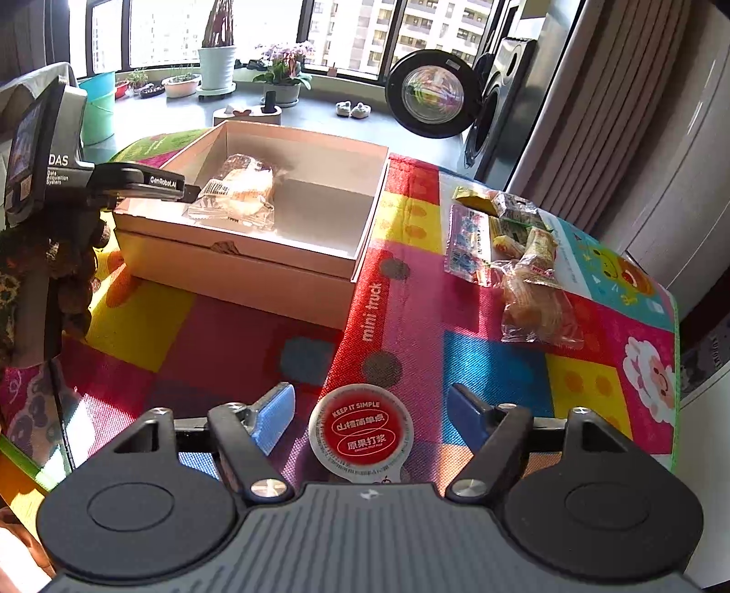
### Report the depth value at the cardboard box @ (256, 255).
approximately 21.0 cm

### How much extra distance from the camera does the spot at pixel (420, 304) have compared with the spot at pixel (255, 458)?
approximately 22.0 cm

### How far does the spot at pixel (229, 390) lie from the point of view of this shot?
approximately 20.6 cm

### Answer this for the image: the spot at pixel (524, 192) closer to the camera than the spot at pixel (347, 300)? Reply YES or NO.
NO

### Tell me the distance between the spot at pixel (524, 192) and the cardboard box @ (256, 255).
approximately 82.2 cm

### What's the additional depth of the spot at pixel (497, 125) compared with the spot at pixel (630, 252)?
approximately 44.5 cm

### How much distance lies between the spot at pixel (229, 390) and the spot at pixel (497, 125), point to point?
approximately 127.4 cm

